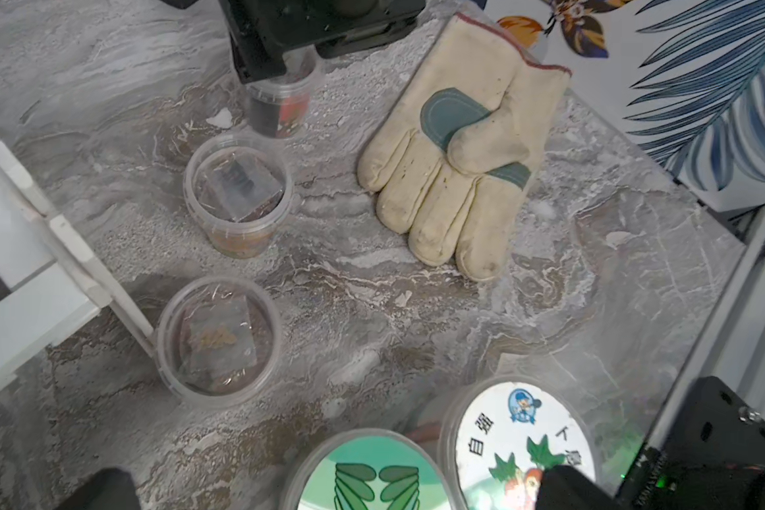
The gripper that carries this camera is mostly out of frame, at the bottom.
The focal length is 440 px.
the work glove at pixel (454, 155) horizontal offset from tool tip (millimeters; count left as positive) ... -98
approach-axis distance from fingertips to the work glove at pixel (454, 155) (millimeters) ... 300
